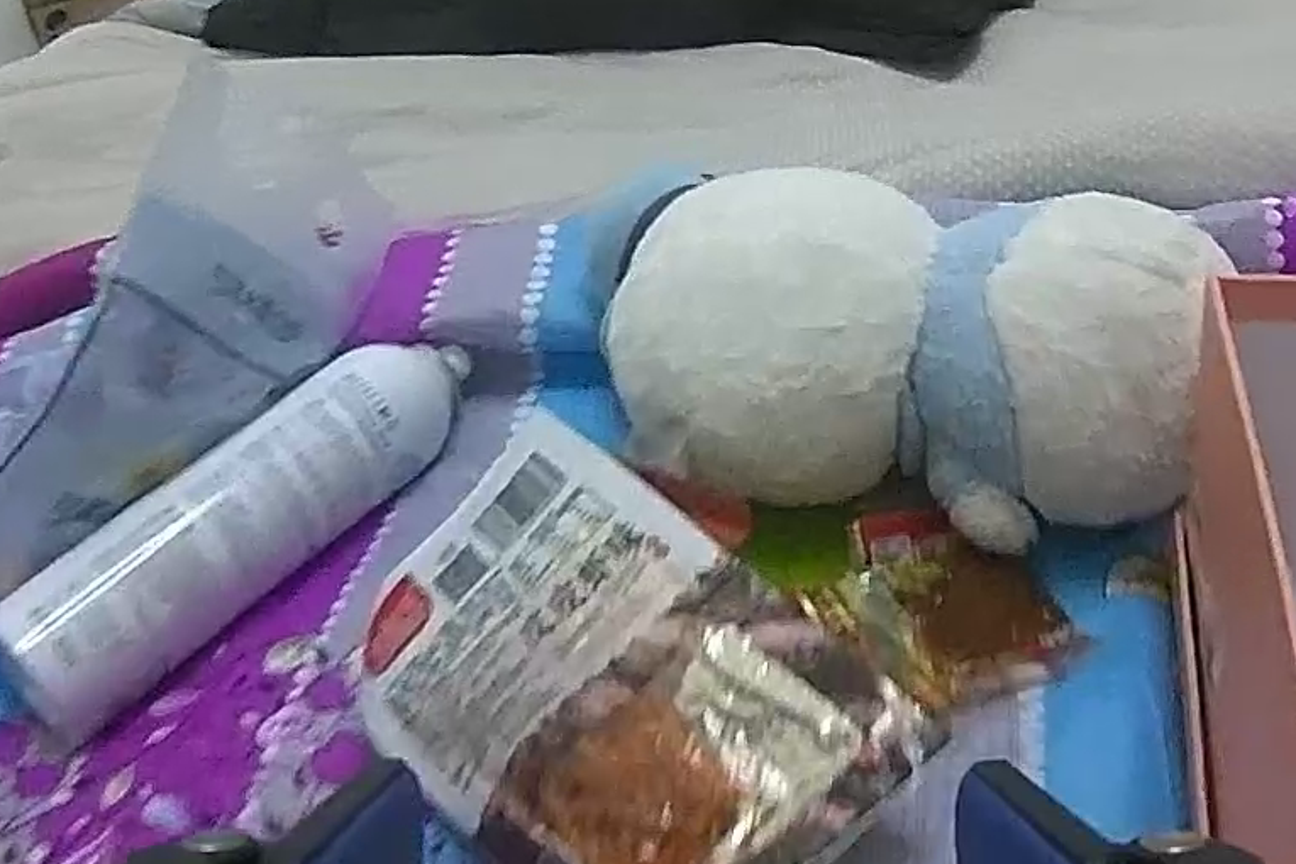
Q1. If the arm reached for the image centre instead of the white spray can located at 119,609, which way would it be off from the white spray can located at 119,609, left or right?
A1. Right

Q2. Should someone behind the camera, looking the same way, grab the white spray can located at 119,609 with their right or left hand to avoid reaching across their body?
A2. Left

